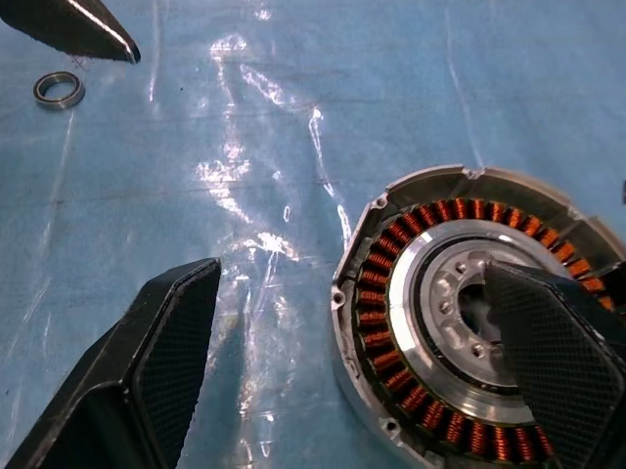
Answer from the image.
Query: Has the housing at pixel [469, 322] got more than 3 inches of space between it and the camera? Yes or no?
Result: yes
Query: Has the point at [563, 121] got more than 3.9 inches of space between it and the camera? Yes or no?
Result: yes
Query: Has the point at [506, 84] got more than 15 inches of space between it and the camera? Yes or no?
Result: no
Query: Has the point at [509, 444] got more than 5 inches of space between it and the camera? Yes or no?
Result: no
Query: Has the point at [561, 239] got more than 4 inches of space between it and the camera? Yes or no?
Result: yes
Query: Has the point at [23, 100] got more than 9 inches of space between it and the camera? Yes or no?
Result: no
